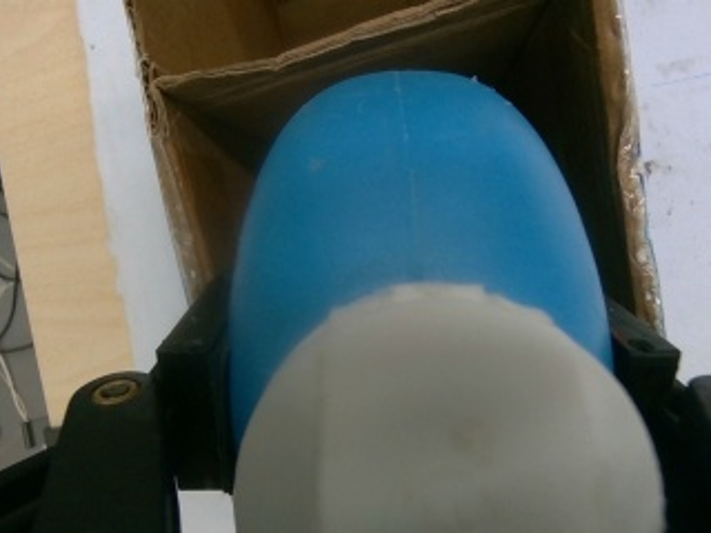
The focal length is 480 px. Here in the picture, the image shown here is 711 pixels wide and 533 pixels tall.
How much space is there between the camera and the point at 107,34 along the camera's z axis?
28.8 centimetres

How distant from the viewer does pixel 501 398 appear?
0.06 meters

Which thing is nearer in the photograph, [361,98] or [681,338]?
[361,98]

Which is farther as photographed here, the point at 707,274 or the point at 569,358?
the point at 707,274

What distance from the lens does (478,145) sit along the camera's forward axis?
0.287 feet

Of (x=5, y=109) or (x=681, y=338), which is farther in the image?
(x=5, y=109)

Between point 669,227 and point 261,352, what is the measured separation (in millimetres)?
245

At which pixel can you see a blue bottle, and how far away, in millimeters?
(421, 212), 79 millimeters

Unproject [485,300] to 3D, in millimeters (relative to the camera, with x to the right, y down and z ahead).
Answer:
(19, 5, 71)

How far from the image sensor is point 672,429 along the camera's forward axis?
0.267ft

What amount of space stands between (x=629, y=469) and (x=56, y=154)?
356 mm

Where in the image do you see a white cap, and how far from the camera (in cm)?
[447, 409], 6.1 cm

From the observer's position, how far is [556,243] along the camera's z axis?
0.08 meters

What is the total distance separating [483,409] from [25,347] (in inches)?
49.52

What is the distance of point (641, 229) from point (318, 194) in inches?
2.54

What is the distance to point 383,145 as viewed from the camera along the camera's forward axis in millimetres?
86

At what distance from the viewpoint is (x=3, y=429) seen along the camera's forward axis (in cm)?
108.6

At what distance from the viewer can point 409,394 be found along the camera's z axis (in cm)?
6.2

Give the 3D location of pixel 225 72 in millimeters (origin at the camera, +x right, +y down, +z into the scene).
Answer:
(-29, -44, 109)
